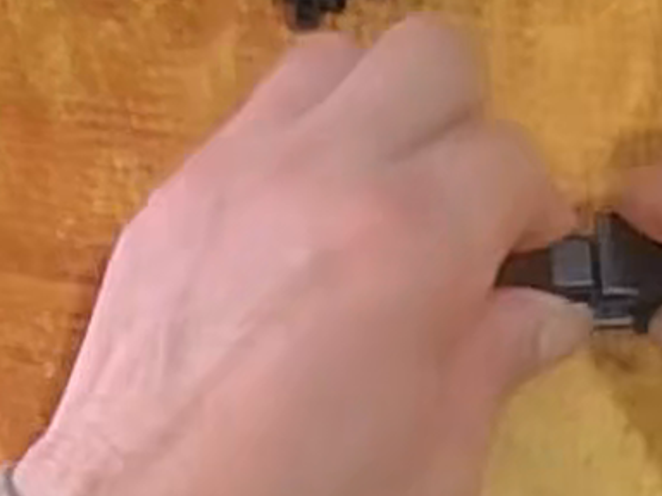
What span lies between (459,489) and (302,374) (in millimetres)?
44

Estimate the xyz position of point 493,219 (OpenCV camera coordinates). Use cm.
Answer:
(2.9, -0.5, 24.9)

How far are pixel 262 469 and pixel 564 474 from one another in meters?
0.088

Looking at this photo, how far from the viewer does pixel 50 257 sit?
0.313 metres

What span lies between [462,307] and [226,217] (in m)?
0.045

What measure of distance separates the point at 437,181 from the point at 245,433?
2.16 inches

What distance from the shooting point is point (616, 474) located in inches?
11.59

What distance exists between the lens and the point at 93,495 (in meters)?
0.237

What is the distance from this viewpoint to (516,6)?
1.107 feet

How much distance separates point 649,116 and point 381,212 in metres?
0.119

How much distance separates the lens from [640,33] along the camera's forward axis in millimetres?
336

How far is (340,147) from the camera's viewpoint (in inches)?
9.76

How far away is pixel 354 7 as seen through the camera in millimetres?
337

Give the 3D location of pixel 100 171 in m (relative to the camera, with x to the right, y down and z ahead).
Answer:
(-0.053, -0.018, 0.320)

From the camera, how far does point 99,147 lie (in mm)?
321

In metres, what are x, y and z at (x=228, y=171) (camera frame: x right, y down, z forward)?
(-0.019, -0.014, 0.254)

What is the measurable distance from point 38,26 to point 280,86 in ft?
0.297

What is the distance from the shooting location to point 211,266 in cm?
24.4
